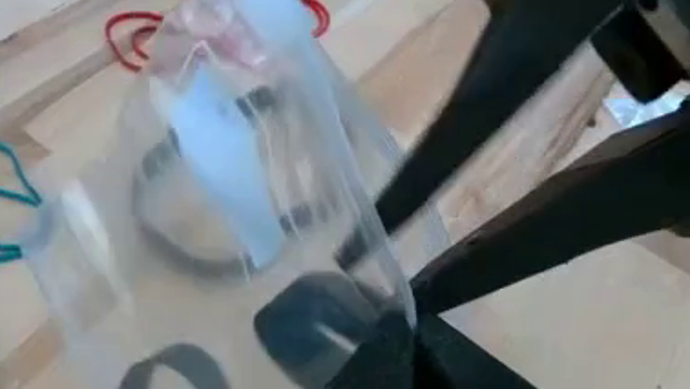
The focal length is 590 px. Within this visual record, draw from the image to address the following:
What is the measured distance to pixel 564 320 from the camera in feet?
0.94

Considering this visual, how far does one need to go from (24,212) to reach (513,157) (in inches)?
10.32

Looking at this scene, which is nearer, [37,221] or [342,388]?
[342,388]

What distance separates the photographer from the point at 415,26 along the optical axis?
408mm

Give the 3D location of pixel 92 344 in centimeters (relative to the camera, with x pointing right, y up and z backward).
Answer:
(-10.6, -6.3, -24.4)

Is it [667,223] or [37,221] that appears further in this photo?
[37,221]

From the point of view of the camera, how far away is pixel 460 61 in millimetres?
393

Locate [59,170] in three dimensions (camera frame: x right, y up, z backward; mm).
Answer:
(-144, 12, -297)

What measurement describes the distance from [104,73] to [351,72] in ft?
0.47

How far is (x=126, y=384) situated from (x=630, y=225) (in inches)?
8.10

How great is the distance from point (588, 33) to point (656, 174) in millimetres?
26

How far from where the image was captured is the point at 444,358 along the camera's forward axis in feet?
0.26

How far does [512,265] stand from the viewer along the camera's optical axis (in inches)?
4.16

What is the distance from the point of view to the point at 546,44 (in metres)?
0.10

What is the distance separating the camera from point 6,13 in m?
0.36

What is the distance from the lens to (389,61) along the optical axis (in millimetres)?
382

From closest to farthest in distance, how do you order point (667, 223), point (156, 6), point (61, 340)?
point (667, 223) → point (61, 340) → point (156, 6)
